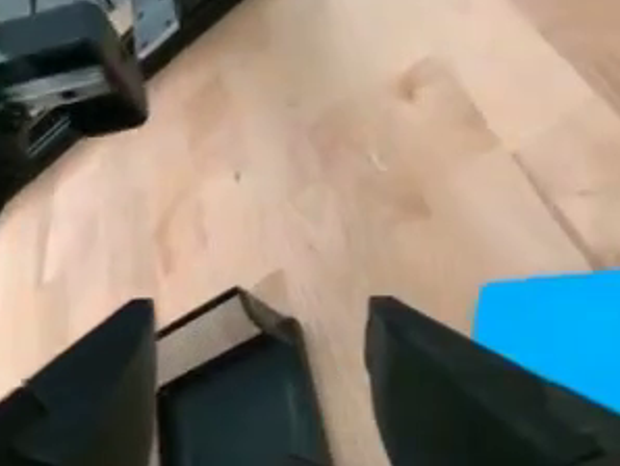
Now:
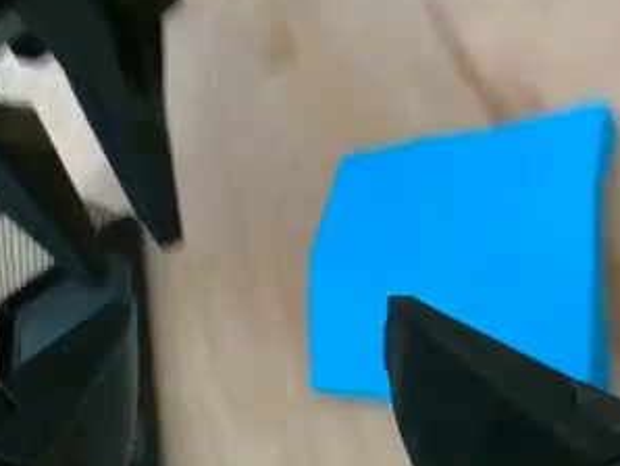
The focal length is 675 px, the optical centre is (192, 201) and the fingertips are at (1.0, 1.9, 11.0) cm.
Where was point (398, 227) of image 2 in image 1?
[534, 336]
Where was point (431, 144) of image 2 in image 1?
[549, 281]
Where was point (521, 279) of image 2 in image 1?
out of view
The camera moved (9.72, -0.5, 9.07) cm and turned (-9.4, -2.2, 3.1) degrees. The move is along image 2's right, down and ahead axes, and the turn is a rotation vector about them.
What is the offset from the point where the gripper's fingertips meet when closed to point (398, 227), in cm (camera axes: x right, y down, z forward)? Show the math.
Match in image 1: (534, 336)
Lens distortion: small
Without the rotation = (534, 336) rotated by (9.4, 2.2, -3.1) degrees = (565, 206)
Disparity in x = 565 − 398 = 167 px
Pixels from centre = 565 − 192 = 373 px
Depth = (focal length × move right − pixels from centre × move ahead) ÷ disparity = (675 × 9.72 − 373 × 9.07) ÷ 167 = (6561 − 3383.11) ÷ 167 = 3177.89 ÷ 167 = 19.0 cm
Right of the camera = (x − centre x) × depth ÷ focal length = (398 − 192) × 19.0 ÷ 675 = 5.8 cm
Down from the camera = (y − centre y) × depth ÷ focal length = (227 − 201) × 19.0 ÷ 675 = 0.7 cm
Offset = (right, down, depth) − fingertips = (5.8, 0.7, 19.0) − (1.0, 1.9, 11.0) = (4.8, -1.2, 8.0) cm
Between the fingers? no
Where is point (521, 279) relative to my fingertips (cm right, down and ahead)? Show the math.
Match in image 1: out of view, so can't triangulate
Estimated depth ≈ 15.4 cm
Right of the camera = (x − centre x) × depth ÷ focal length = (521 − 192) × 15.4 ÷ 675 = 7.5 cm
Down from the camera = (y − centre y) × depth ÷ focal length = (279 − 201) × 15.4 ÷ 675 = 1.8 cm
Offset = (right, down, depth) − fingertips = (7.5, 1.8, 15.4) − (1.0, 1.9, 11.0) = (6.5, -0.1, 4.4) cm
Between the fingers? no
